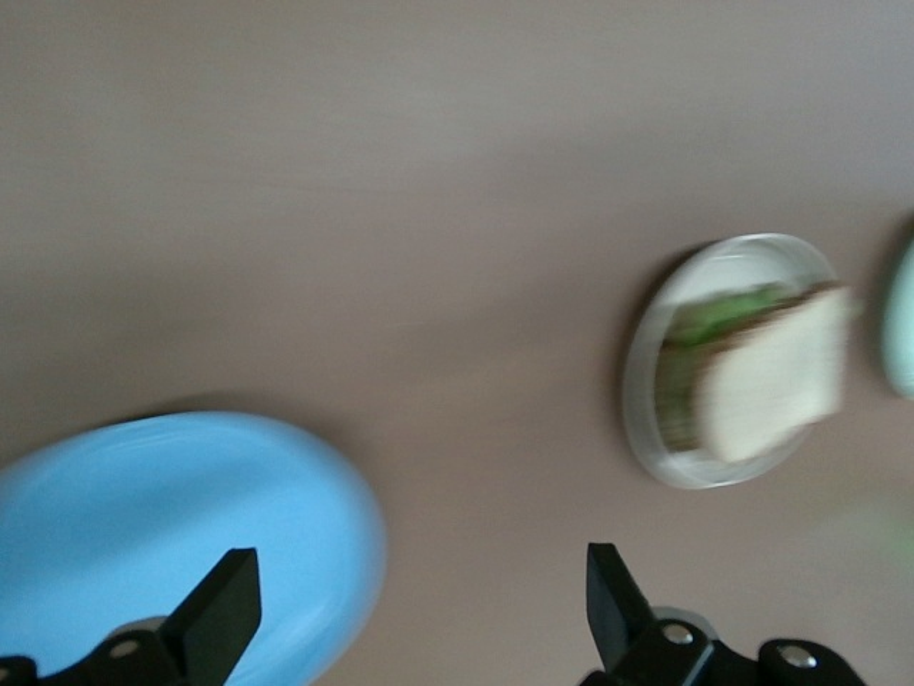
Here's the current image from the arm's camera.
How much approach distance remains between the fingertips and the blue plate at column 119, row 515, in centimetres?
12.3 cm in the pointing direction.
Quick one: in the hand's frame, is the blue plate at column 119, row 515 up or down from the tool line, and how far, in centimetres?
It's 3.7 cm down in the gripper's frame.
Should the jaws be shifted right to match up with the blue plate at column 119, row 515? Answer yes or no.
no
